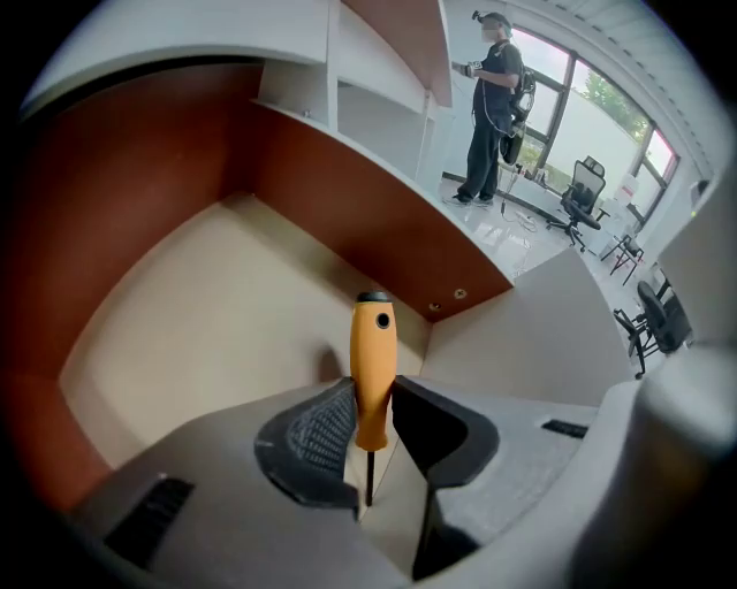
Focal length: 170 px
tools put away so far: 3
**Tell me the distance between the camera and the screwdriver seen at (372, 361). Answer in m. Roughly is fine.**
roughly 0.10 metres

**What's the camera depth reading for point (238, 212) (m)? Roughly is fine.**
roughly 0.15 metres

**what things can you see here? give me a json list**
["screwdriver", "gripper", "drawer", "person", "office chairs", "windows"]

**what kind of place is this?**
a bright office-like room

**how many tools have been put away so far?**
3 tools

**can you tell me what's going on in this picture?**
a gripper is holding a screwdriver with an orange handle over an open drawer, while a person stands in the background near some windows.

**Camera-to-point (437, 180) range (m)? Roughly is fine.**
roughly 1.23 metres

